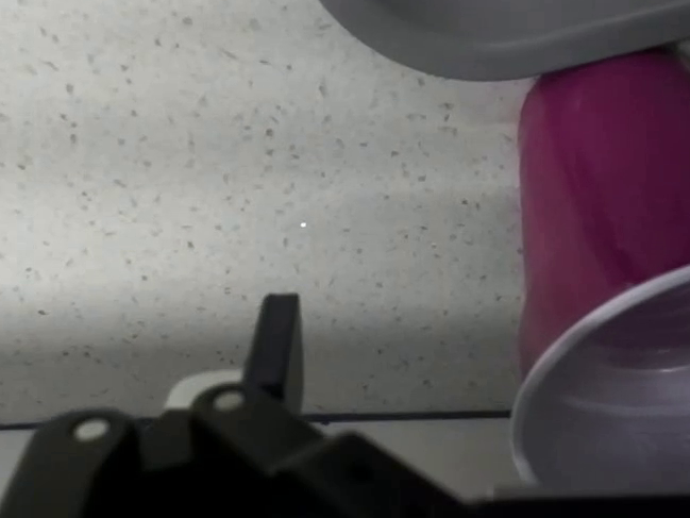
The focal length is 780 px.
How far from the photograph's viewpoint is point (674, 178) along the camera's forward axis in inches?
6.25

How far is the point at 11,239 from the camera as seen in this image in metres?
0.286

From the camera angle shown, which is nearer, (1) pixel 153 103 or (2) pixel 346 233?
(1) pixel 153 103

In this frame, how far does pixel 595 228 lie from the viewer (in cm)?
15.7

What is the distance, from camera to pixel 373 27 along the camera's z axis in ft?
0.689

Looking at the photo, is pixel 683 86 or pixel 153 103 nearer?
pixel 683 86

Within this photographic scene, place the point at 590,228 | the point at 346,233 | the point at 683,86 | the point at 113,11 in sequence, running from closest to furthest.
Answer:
the point at 590,228, the point at 683,86, the point at 113,11, the point at 346,233

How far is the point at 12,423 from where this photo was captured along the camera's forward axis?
0.358 meters

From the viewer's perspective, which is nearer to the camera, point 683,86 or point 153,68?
point 683,86

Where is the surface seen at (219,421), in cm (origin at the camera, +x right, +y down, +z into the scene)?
(-1.7, 2.2, 10.8)

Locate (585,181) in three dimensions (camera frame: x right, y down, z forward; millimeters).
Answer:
(54, -17, 173)

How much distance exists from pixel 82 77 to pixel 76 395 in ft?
0.521

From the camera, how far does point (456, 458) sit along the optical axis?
33.4 centimetres

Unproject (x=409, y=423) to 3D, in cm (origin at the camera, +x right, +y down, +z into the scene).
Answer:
(2.9, 7.3, 34.7)

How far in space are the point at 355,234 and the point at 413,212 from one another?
0.023 metres

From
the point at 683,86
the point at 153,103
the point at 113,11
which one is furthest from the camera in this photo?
the point at 153,103

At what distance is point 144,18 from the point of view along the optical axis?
0.750ft

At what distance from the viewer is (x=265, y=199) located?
0.890 feet

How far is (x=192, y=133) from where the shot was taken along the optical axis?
25.4cm

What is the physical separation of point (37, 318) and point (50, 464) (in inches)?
8.99

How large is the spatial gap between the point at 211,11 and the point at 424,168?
3.37 inches

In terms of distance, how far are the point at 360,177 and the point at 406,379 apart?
10.6 centimetres

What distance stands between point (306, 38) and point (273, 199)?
6.2cm
